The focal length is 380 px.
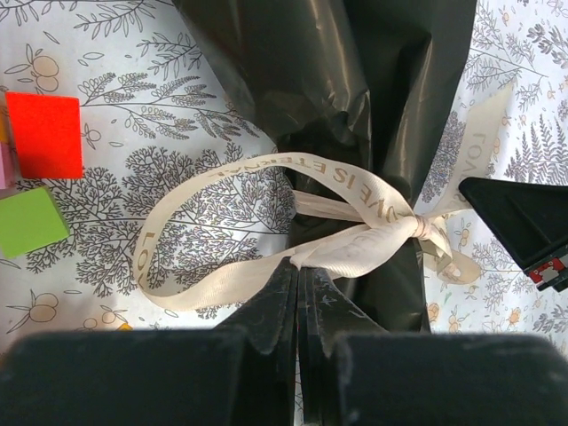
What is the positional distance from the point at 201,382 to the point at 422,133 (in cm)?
17.7

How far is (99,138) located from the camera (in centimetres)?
20.2

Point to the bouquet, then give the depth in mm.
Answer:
[330, 71], 155 mm

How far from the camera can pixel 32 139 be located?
173 millimetres

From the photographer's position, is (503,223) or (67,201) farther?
(503,223)

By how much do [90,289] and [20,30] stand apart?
12.8 cm

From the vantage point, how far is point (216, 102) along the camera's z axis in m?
0.23

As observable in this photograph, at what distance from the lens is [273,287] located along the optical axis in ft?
0.34

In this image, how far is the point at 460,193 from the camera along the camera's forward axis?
0.29 m

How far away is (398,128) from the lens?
0.18 metres

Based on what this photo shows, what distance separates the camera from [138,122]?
0.21 metres

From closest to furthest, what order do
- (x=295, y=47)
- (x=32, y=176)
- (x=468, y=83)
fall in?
(x=295, y=47) < (x=32, y=176) < (x=468, y=83)

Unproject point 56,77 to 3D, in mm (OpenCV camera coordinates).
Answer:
(-110, -65, 191)

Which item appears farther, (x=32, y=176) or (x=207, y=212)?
(x=207, y=212)

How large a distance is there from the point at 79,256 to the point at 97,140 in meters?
0.06

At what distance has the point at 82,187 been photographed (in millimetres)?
200

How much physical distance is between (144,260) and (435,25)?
18.6 centimetres

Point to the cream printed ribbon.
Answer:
[347,191]

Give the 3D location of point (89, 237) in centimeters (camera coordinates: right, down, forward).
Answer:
(-10.1, 1.3, 20.4)
